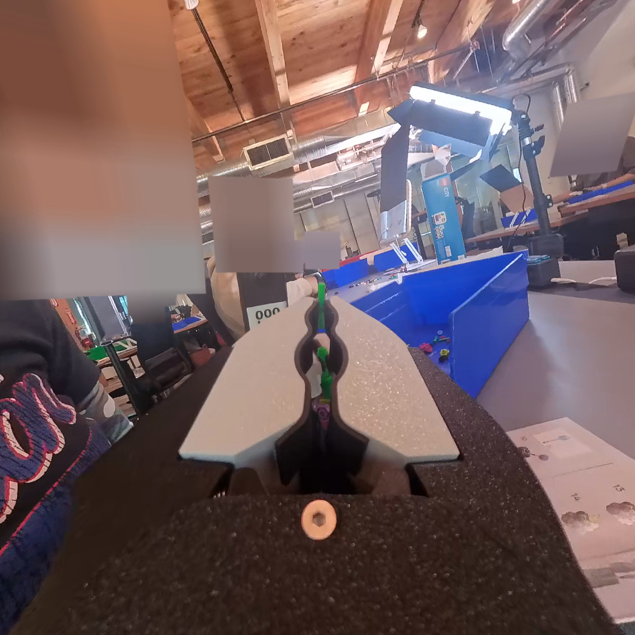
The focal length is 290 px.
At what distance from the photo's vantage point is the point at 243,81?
3.78 m

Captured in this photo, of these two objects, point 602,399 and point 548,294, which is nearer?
point 602,399

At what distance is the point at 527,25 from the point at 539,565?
510.1 centimetres

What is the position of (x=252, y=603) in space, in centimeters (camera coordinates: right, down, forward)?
(-0.9, 4.0, 4.1)

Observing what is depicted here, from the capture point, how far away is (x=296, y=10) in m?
3.04

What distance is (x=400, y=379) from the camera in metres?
0.08

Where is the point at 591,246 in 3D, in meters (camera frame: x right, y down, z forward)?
(1.916, -0.495, 1.986)

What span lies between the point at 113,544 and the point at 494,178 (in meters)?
3.08

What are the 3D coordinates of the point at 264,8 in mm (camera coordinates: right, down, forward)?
(-442, -2581, 2465)

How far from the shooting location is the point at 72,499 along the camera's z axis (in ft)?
0.73

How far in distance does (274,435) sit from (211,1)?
13.188ft

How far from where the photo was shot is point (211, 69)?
3.46 metres

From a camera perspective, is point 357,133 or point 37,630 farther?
point 357,133

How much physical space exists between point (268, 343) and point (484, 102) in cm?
93.7

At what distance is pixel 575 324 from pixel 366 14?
455.9 centimetres

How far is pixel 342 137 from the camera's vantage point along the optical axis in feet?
14.66

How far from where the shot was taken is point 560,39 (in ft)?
12.76

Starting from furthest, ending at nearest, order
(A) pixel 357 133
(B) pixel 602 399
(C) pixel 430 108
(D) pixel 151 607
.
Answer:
(A) pixel 357 133, (C) pixel 430 108, (B) pixel 602 399, (D) pixel 151 607

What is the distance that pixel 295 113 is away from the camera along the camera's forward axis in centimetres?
454.8

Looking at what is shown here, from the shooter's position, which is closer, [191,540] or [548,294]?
[191,540]

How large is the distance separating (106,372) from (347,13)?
14.739 ft

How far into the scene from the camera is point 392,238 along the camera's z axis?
4.253 feet

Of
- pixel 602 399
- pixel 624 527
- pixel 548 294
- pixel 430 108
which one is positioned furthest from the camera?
pixel 430 108
